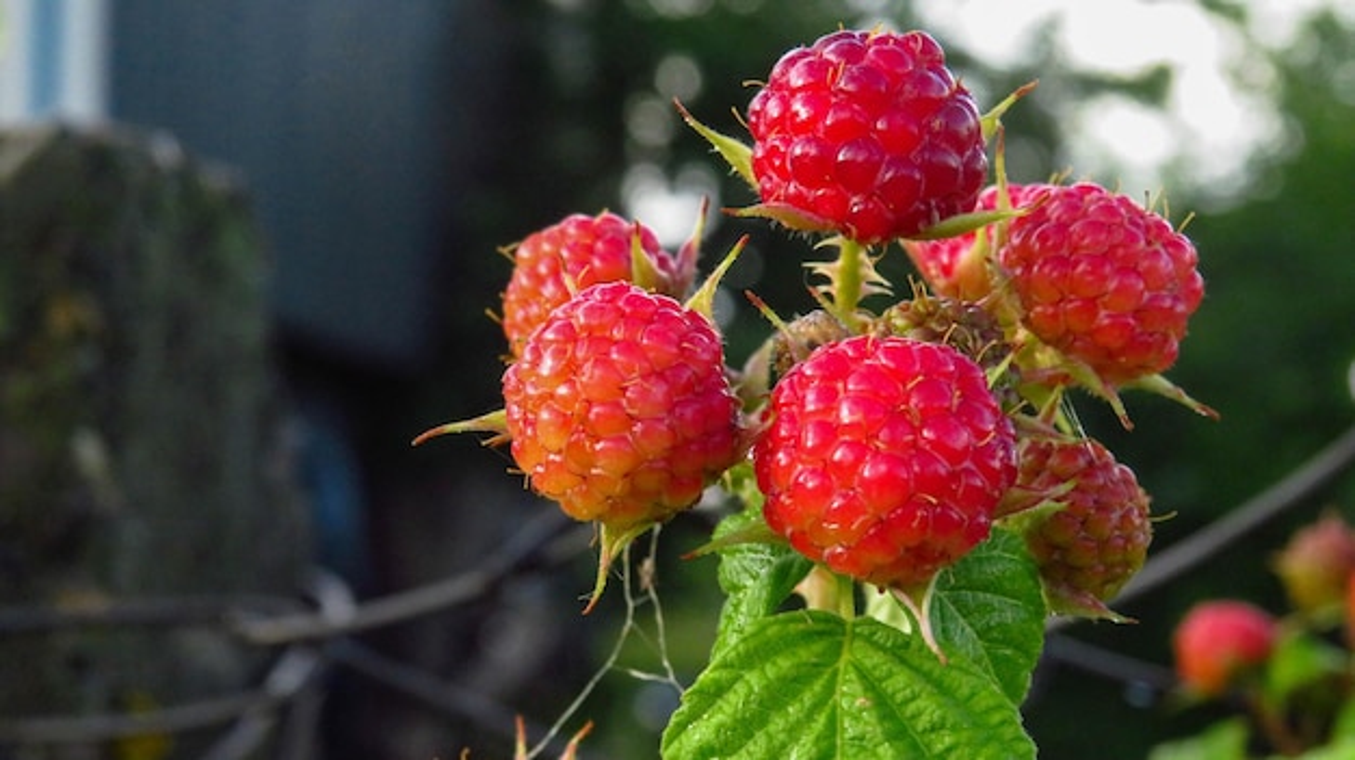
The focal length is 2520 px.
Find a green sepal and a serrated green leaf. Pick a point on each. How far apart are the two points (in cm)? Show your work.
Green sepal: pixel (966, 224), depth ≈ 17.8 cm
Serrated green leaf: pixel (994, 611), depth ≈ 17.9 cm
Offset in the image plane ≈ 2.8 cm
Depth offset = 17.9 − 17.8 = 0.1 cm
Straight-line distance = √(offset in the image plane² + depth offset²) = √(2.8² + 0.1²) = 2.8 cm
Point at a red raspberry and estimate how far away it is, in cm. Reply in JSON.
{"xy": [884, 457], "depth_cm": 17.4}
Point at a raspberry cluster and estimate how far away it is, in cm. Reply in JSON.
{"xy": [843, 369], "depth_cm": 17.2}
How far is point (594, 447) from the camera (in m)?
0.174
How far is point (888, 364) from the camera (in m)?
0.172
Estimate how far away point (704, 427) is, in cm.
17.4
